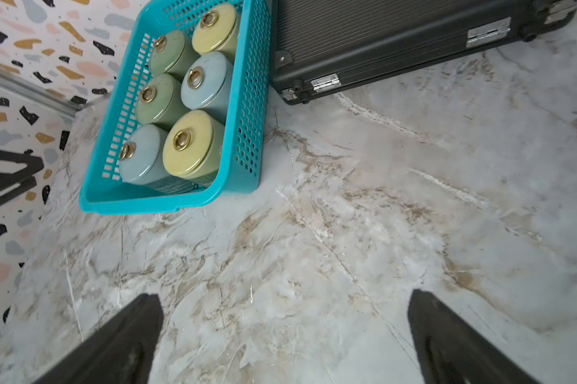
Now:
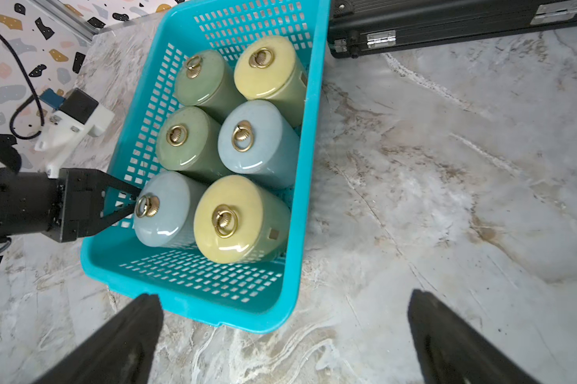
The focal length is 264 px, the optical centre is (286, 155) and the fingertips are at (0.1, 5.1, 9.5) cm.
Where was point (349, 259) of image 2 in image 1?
[325, 324]
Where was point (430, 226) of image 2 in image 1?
[403, 276]
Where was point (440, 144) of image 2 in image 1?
[401, 182]
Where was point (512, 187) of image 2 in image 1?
[481, 222]
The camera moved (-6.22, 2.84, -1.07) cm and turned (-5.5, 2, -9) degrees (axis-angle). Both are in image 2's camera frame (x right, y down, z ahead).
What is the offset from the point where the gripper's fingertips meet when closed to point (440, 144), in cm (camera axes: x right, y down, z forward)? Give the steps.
Match in image 1: (401, 182)
Lens distortion: small
Corrected for the turn = (401, 182) rotated by (5.5, -2, 9) degrees = (386, 173)
Parallax in x = 386 - 440 = -54 px
Pixels from centre = 386 - 286 = 100 px
Depth = (focal length * move right - pixels from centre * move ahead) / parallax = (264 * (-6.22) - 100 * (-1.07)) / (-54) = (-1642.08 - (-107)) / (-54) = -1535.08 / (-54) = 28.4 cm
Right of the camera = (x - centre x) * depth / focal length = (440 - 286) * 28.4 / 264 = 16.6 cm
Down from the camera = (y - centre y) * depth / focal length = (144 - 155) * 28.4 / 264 = -1.2 cm
Offset = (right, down, depth) - fingertips = (16.6, -1.2, 28.4) - (0.1, 5.1, 9.5) = (16.5, -6.3, 18.9) cm
Between the fingers? no
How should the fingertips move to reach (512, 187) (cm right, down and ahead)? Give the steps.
Match in image 1: (481, 222)
Lens distortion: small
Corrected for the turn = (481, 222) rotated by (5.5, -2, 9) degrees = (452, 222)
Parallax in x = 452 - 512 = -60 px
Pixels from centre = 452 - 286 = 166 px
Depth = (focal length * move right - pixels from centre * move ahead) / parallax = (264 * (-6.22) - 166 * (-1.07)) / (-60) = (-1642.08 - (-177.62)) / (-60) = -1464.46 / (-60) = 24.4 cm
Right of the camera = (x - centre x) * depth / focal length = (512 - 286) * 24.4 / 264 = 20.9 cm
Down from the camera = (y - centre y) * depth / focal length = (187 - 155) * 24.4 / 264 = 3.0 cm
Offset = (right, down, depth) - fingertips = (20.9, 3.0, 24.4) - (0.1, 5.1, 9.5) = (20.8, -2.1, 14.9) cm
Between the fingers? no
